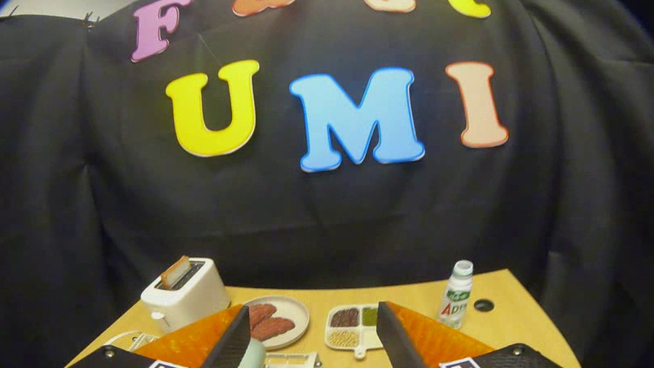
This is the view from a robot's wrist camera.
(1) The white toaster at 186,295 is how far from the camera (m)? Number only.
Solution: 0.456
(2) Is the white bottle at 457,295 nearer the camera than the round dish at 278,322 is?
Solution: Yes
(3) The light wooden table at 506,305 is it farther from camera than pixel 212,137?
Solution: No
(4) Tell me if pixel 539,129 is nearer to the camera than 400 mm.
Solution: No
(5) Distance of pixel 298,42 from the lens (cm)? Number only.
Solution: 64.2
